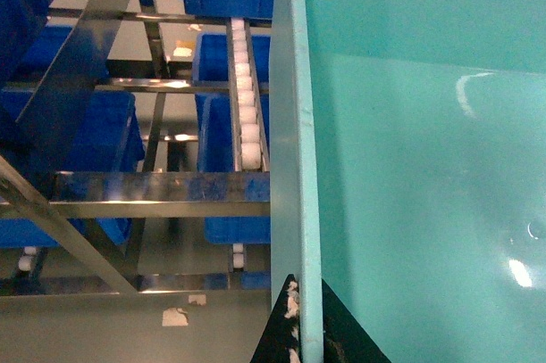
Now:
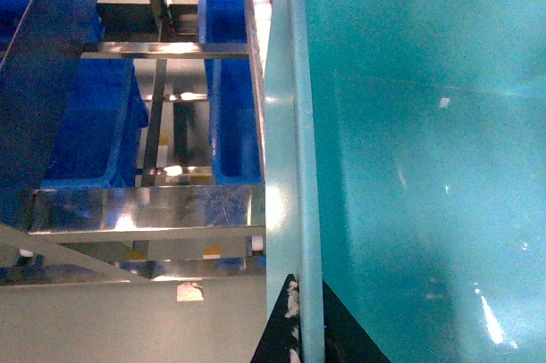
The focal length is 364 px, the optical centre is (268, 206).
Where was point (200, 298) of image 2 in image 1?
[185, 323]
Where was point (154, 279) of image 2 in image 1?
[142, 292]
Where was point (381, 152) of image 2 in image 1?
hidden
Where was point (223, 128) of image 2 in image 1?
[210, 158]
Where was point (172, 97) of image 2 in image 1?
[166, 138]
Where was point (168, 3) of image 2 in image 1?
[167, 60]
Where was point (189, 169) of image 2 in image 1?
hidden
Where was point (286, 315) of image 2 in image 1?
on the gripper
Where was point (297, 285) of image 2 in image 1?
on the gripper
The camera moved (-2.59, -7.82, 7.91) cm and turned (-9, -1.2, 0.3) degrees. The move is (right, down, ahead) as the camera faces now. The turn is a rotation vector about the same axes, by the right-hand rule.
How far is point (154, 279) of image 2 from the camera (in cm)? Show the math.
Match in image 1: (142, 292)
Lens distortion: small
Corrected for the turn = (142, 292) rotated by (9, 1.2, -0.3) degrees = (154, 234)
Shift in y = 234 - 279 = -45 px
Pixels from centre = 234 - 206 = 28 px
Depth = (focal length × move down - pixels from centre × move ahead) / shift = (364 × (-7.82) - 28 × 7.91) / (-45) = (-2846.48 - 221.48) / (-45) = -3067.96 / (-45) = 68.2 cm
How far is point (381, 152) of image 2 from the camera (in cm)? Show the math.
Match in image 1: hidden, so can't triangulate
Depth ≈ 19.8 cm
